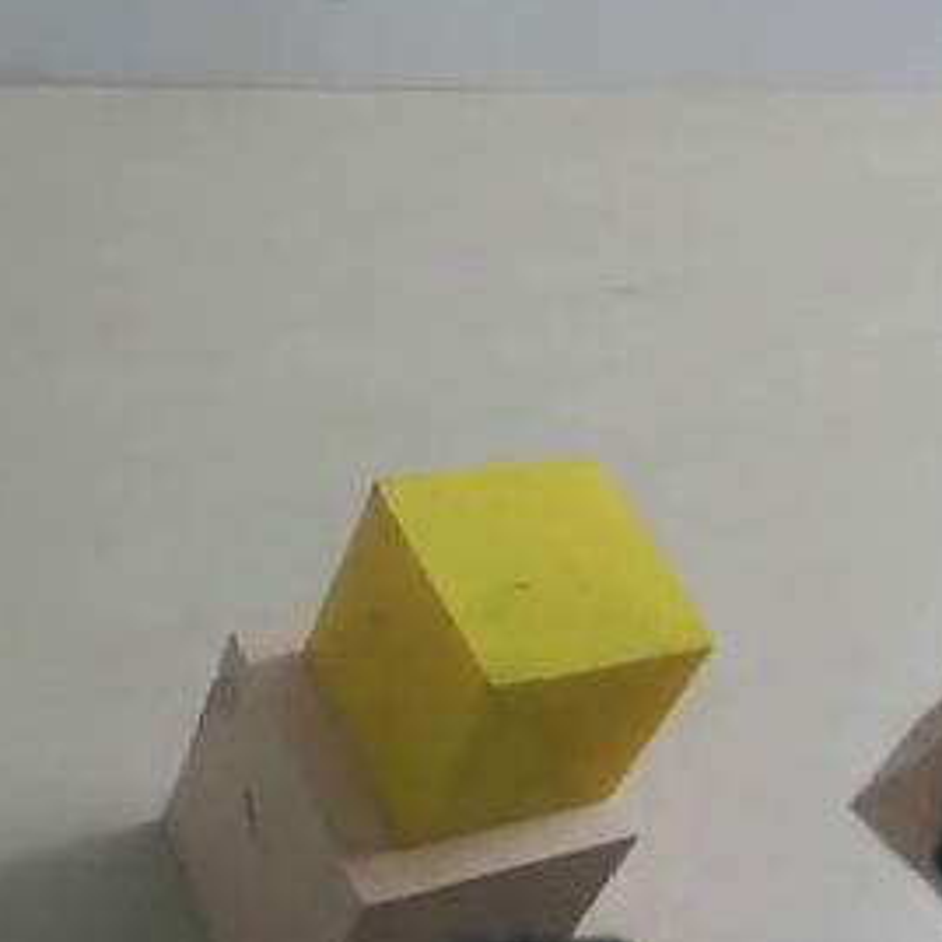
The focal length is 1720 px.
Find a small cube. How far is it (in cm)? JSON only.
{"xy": [327, 915], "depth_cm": 38.1}
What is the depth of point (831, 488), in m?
0.677
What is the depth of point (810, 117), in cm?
89.4
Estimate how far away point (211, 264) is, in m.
0.636
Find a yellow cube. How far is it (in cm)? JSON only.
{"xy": [509, 635], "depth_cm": 35.0}
